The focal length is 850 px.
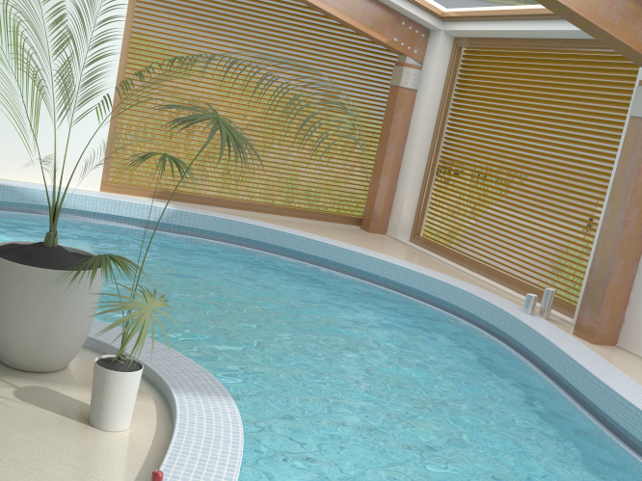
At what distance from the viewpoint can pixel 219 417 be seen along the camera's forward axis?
448 cm

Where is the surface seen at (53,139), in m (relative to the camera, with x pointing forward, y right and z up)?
(11.13, -3.54, 1.34)

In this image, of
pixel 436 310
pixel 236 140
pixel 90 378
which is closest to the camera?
pixel 236 140

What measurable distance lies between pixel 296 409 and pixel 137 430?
1682 mm

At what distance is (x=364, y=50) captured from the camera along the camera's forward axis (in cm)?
1305

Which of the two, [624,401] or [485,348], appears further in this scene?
[485,348]

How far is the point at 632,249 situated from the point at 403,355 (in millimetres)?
2524

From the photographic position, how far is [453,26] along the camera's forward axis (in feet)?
39.3

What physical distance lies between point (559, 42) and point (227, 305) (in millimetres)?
5161

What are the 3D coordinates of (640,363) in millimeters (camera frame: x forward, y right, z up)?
(8026, 2925, -1134)

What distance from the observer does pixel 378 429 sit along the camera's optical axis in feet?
18.8

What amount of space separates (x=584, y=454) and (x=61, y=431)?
12.3 feet

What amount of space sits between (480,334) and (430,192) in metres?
4.09

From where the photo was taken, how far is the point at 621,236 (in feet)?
27.1

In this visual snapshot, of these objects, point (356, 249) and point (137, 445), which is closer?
point (137, 445)

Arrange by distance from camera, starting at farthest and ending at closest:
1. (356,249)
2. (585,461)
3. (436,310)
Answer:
(356,249) → (436,310) → (585,461)

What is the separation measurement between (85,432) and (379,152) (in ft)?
30.3

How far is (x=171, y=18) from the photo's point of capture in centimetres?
1183

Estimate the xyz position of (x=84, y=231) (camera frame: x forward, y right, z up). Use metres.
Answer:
(10.10, -2.84, 0.10)

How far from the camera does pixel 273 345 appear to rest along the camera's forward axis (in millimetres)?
7123

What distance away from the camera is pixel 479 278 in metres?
10.7

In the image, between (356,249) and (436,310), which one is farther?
(356,249)

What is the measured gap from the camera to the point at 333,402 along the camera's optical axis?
6.07 metres
